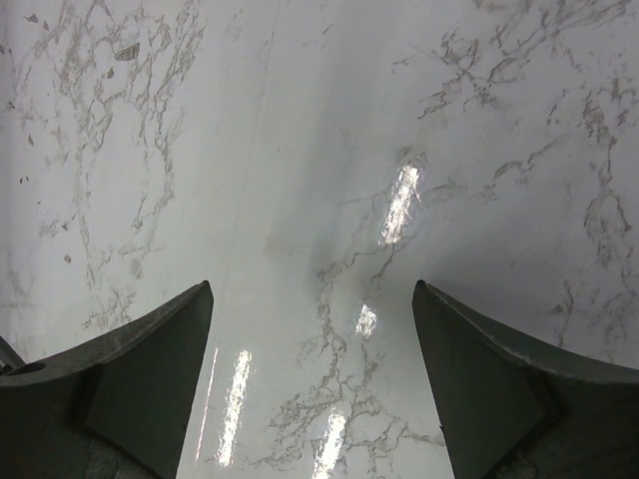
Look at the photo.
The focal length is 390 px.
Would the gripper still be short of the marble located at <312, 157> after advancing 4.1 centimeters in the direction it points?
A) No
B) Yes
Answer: B) Yes
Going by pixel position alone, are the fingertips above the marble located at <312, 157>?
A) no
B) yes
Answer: A) no
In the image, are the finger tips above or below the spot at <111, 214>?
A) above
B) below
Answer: B) below
